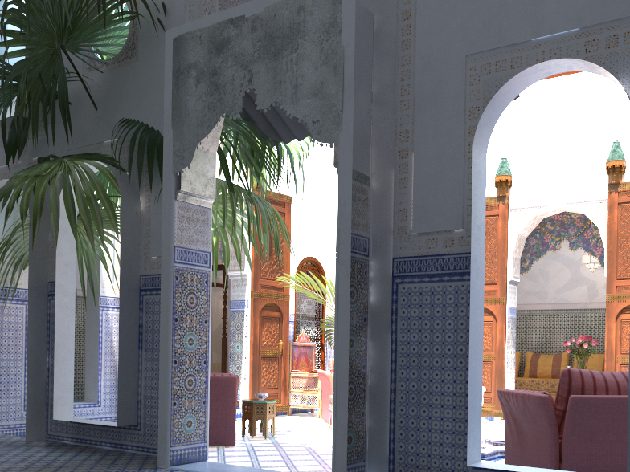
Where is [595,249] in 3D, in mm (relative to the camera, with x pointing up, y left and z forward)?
(-135, -3044, 7574)

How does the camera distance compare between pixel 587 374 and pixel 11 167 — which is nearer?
pixel 587 374

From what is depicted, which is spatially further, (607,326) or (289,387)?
(289,387)

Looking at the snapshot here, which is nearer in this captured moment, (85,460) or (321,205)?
(85,460)

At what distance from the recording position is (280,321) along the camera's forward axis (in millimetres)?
7987

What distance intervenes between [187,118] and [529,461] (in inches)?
102

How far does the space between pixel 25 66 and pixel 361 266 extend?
235cm

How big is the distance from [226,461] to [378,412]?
1.68m

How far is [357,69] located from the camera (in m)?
3.51

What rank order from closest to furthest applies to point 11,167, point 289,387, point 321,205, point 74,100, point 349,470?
1. point 349,470
2. point 74,100
3. point 11,167
4. point 289,387
5. point 321,205

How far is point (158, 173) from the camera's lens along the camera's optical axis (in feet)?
14.6

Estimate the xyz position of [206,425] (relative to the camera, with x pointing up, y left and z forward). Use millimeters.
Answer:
(-1076, 627, 3949)

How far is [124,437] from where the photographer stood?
4.36 metres

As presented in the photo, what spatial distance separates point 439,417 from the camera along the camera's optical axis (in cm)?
311

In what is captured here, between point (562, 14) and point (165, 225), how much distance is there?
222 cm

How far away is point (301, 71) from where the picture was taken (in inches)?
138

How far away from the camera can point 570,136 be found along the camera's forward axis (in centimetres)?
767

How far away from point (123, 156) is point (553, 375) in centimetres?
684

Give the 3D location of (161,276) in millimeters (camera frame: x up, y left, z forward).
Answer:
(-226, 836, 3917)

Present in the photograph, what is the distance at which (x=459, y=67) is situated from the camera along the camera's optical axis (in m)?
3.32

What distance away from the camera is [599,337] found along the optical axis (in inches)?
366

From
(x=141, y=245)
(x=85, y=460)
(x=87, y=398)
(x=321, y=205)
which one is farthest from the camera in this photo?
(x=321, y=205)

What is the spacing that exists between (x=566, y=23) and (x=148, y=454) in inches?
127
